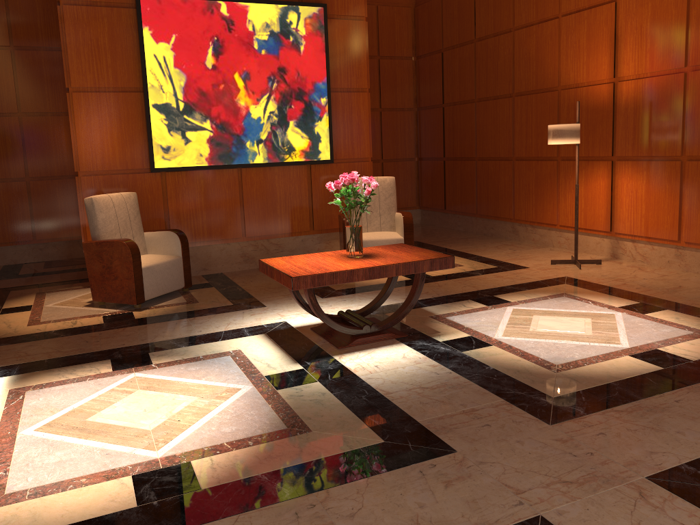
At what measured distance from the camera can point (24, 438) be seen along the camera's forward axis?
2845mm

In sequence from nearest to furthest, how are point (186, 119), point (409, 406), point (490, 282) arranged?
1. point (409, 406)
2. point (490, 282)
3. point (186, 119)

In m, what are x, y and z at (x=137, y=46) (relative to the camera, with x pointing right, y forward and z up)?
(-2.10, 5.97, 1.89)

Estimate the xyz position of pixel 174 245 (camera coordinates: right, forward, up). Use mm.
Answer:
(-1639, 5662, -64)

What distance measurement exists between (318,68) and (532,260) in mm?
3157

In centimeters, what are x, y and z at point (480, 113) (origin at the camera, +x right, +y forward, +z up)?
(179, 830, 171)

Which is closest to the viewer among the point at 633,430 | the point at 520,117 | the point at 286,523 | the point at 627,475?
the point at 286,523

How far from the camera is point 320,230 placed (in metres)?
7.03

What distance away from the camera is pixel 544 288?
17.5 ft

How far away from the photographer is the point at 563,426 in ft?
9.01

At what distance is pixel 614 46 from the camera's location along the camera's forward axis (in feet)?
20.3

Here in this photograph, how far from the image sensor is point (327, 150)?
6858 millimetres

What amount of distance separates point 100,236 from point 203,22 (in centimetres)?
241

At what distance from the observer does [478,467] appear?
2.43 m

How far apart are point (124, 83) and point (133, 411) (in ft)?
12.8

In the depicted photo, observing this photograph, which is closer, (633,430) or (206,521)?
(206,521)

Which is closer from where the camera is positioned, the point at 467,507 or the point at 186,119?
the point at 467,507

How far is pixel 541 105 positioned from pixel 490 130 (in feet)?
3.30

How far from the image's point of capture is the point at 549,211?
7271mm

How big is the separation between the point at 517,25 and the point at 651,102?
2.24m

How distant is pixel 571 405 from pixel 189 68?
4.88m

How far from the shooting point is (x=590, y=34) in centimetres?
646

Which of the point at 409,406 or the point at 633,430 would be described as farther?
the point at 409,406
